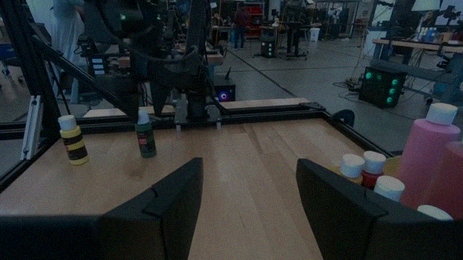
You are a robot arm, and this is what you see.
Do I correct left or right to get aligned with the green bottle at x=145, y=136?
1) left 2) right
1)
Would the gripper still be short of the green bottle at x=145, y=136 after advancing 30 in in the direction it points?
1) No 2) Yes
1)
